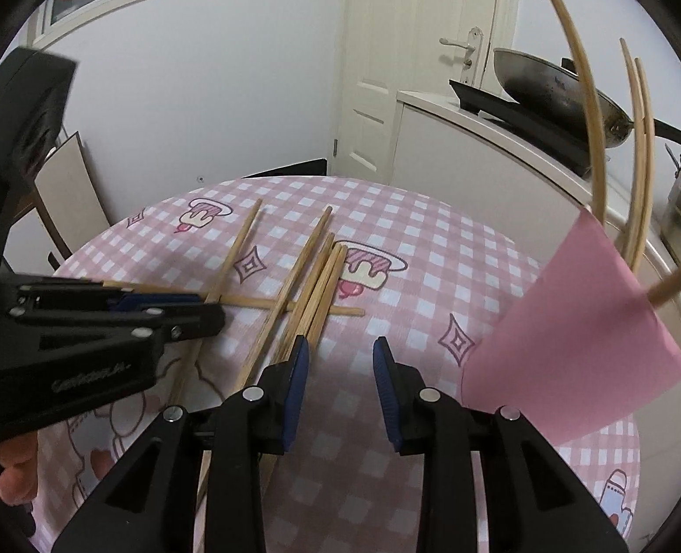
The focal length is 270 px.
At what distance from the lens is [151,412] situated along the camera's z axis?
103 mm

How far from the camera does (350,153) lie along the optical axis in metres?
1.413

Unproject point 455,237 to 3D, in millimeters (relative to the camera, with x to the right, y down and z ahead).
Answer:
(98, -33, 215)

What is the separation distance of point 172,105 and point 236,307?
1.356 meters

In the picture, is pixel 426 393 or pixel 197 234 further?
pixel 197 234

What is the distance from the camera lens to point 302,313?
149 mm

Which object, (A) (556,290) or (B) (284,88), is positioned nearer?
(A) (556,290)

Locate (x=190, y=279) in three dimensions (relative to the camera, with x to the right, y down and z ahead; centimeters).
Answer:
(-10.2, 0.2, 16.5)

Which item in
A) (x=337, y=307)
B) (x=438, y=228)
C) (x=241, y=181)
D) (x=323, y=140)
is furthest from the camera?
(x=323, y=140)

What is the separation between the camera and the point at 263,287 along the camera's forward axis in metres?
0.165

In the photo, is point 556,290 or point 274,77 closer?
point 556,290

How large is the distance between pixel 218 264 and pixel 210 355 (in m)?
0.070

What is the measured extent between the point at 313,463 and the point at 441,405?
69 millimetres

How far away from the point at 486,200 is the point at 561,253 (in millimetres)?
322

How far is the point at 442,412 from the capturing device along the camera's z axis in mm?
67

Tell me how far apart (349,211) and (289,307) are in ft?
0.360

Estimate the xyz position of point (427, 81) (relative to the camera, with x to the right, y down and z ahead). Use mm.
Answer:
(330, -742, 791)

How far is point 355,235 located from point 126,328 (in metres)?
0.168

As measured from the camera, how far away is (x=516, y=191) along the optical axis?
294 millimetres

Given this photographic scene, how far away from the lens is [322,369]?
13.2cm

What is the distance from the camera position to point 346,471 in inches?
3.86

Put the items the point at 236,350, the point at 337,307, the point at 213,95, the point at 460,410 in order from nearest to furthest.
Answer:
the point at 460,410
the point at 236,350
the point at 337,307
the point at 213,95

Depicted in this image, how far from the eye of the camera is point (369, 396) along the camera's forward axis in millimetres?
124
